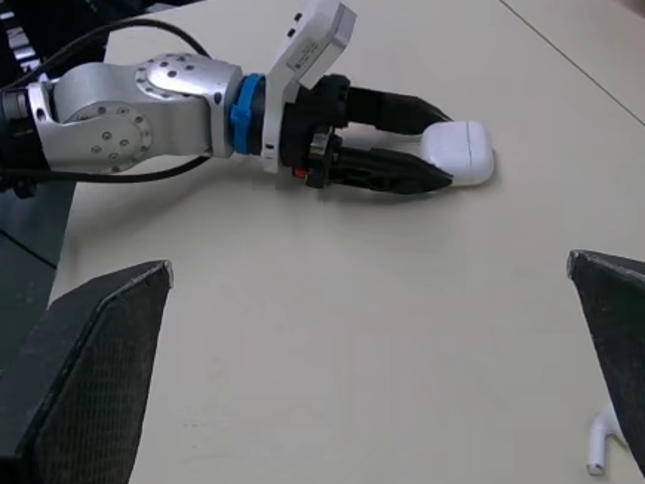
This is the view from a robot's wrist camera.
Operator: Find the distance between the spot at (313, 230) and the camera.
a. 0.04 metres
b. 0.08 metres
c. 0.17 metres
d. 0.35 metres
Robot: d
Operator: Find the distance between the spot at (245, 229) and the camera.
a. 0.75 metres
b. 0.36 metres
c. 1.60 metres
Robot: b
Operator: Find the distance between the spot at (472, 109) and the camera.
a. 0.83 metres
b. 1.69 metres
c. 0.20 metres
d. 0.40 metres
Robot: d
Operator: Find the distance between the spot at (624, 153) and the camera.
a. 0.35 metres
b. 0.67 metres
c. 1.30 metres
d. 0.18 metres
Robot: a
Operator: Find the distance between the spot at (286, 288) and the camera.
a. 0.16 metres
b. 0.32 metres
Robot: b
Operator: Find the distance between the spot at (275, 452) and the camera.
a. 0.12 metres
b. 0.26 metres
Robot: b
